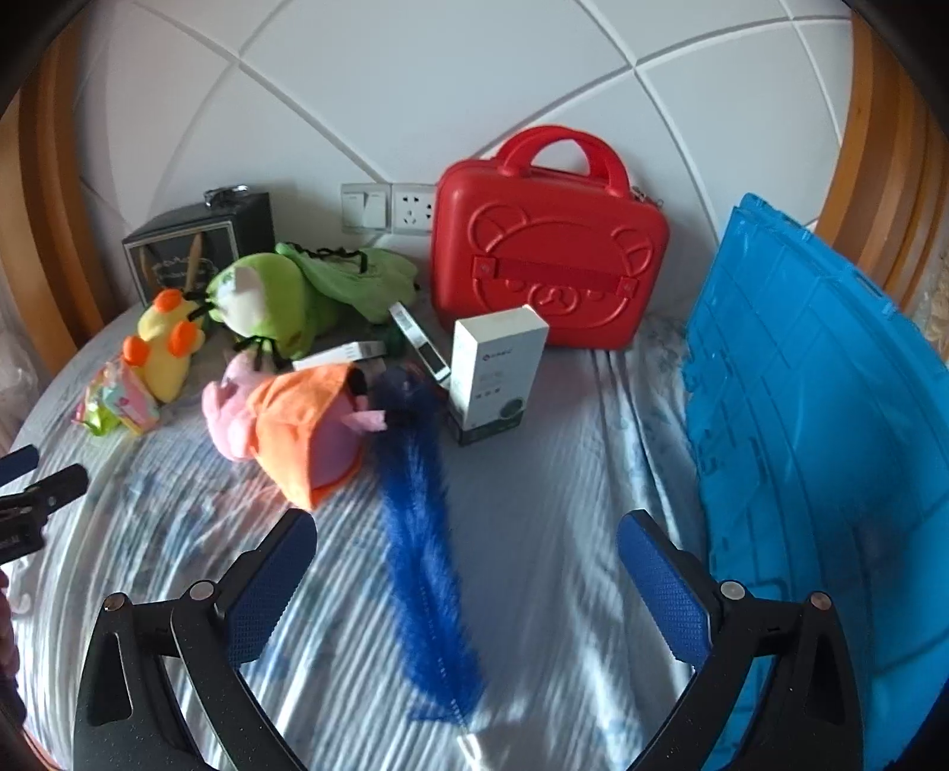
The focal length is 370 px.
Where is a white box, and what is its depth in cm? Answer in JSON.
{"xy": [496, 351], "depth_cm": 29.2}
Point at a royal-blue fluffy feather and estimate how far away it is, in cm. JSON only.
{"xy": [439, 659], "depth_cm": 22.0}
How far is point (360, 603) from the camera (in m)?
0.26
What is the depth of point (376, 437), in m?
0.32
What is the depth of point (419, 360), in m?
0.38
